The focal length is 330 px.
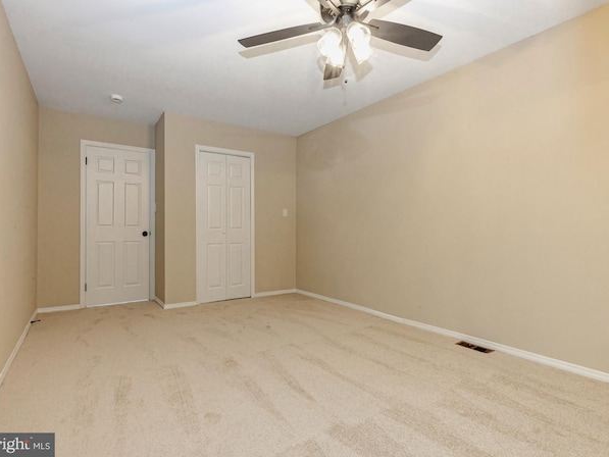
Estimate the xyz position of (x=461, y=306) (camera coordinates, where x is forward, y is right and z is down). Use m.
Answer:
(2.95, 1.42, 0.71)

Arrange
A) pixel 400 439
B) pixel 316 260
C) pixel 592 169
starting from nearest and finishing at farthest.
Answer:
1. pixel 400 439
2. pixel 592 169
3. pixel 316 260

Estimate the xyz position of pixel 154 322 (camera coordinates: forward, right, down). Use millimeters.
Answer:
(3468, -1586, 999)

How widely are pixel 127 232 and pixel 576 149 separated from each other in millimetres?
4829

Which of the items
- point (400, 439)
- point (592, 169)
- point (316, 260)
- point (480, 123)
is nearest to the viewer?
point (400, 439)

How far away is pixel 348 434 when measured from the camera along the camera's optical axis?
5.23 ft

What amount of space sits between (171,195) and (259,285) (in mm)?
1764

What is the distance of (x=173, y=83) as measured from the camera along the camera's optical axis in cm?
328

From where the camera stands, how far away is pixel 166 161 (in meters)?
4.09

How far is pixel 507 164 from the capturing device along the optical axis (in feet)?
8.63

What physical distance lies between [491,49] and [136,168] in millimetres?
4278

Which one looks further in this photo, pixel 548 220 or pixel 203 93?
pixel 203 93

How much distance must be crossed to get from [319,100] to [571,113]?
2341 mm

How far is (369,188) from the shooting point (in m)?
3.86

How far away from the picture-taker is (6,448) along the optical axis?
151 cm

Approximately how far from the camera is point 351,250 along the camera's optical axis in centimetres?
414

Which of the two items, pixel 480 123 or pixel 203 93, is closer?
pixel 480 123

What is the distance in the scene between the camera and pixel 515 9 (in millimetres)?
2196

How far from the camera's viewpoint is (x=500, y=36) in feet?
8.16

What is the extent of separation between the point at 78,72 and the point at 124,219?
1914mm

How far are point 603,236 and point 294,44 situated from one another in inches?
102

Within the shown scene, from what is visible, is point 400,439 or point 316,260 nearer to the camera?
point 400,439

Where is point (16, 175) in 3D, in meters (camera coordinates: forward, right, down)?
(2.65, -2.32, -0.42)
